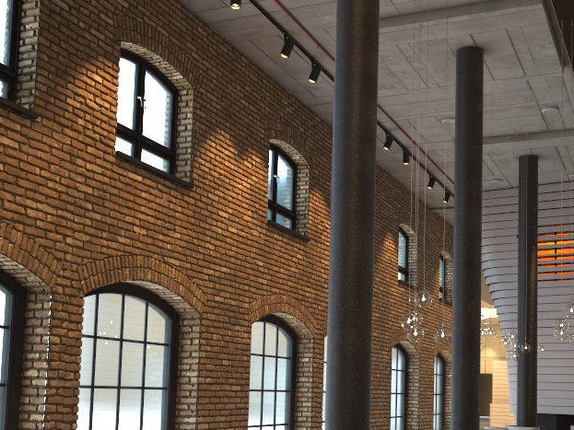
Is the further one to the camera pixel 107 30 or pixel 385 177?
pixel 385 177

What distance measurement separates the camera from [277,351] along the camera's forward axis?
13.5 metres

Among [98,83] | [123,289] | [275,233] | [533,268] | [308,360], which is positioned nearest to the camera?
[98,83]

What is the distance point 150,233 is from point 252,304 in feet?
8.98

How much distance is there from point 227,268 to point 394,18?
157 inches

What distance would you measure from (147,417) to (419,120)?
298 inches

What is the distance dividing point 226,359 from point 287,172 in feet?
13.4

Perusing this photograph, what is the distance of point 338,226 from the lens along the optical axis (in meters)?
6.78

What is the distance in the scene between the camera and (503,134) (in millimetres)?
15384

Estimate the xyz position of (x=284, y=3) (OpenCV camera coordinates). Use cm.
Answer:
(-3, -264, 1067)

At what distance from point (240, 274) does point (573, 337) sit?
4.68 meters

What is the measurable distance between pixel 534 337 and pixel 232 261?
6.93m

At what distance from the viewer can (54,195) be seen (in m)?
8.30

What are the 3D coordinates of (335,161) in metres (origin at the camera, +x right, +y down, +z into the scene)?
(0.41, -0.44, 6.94)

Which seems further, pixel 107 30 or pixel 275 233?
pixel 275 233

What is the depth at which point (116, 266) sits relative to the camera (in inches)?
358

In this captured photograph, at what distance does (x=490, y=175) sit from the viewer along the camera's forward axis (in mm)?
17630

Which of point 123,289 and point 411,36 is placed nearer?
point 123,289

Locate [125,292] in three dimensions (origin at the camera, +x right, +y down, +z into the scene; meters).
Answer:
(-1.93, 0.93, 9.75)

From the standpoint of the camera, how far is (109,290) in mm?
9464

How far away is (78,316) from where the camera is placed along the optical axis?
8452 mm

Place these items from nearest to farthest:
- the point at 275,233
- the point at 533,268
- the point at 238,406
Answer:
the point at 238,406 → the point at 275,233 → the point at 533,268

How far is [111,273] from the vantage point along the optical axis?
29.5 ft
